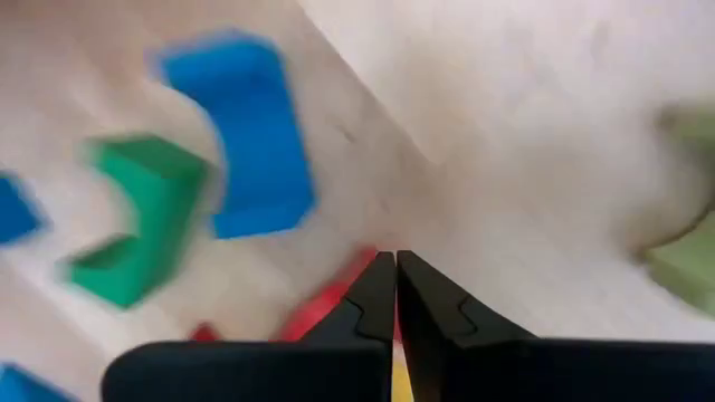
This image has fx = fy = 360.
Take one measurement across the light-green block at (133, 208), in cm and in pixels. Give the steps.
Real size ≈ 6.8 cm
Edges: (104, 298), (157, 136)
Size in the image = √((157 − 104)² + (298 − 136)²) = 170 px
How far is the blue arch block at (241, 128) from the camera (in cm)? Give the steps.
Real size ≈ 6.3 cm
Edges: (213, 39), (275, 230)
Size in the image = √((275 − 213)² + (230 − 39)²) = 201 px
Distance from the camera = focal length × real size ÷ size in the image = 360 × 6.3 ÷ 201 = 11.3 cm
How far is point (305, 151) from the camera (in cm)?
14.1
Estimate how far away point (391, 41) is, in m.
0.126
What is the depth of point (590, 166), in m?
0.127
